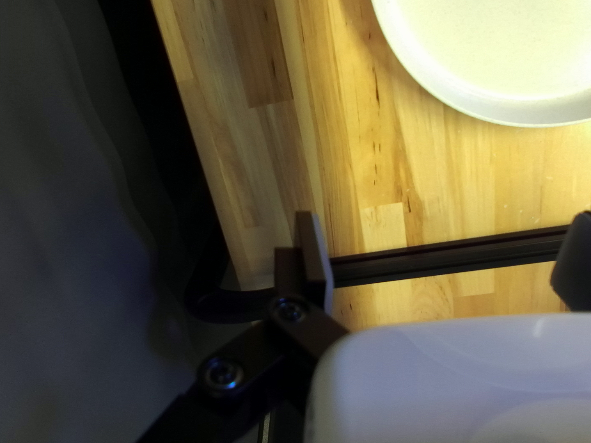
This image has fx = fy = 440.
Q1. The spot at [420, 186] is how far from the camera?
A. 14.1 inches
B. 23.4 inches
A1. A

Q2. What is the distance between the spot at [82, 30] and the spot at [268, 22], measured point to point?
A. 7.6 inches
B. 13.3 inches
A2. A

Q3. distance camera the spot at [268, 22]
A. 12.0 inches
B. 6.6 inches
A3. A

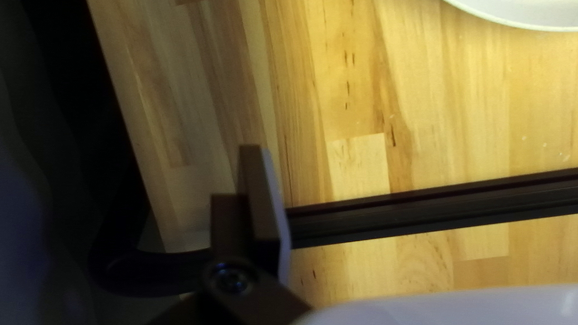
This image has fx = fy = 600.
Q4. The spot at [200, 58] is how far from the camera?
A. 6.3 inches
B. 13.6 inches
A4. B

Q5. What is the distance between the spot at [419, 95] and the spot at [200, 58], measured point to point?
A. 8.3 inches
B. 5.1 inches
A5. B

Q6. distance camera the spot at [307, 129]
A. 10.3 inches
B. 14.5 inches
A6. B

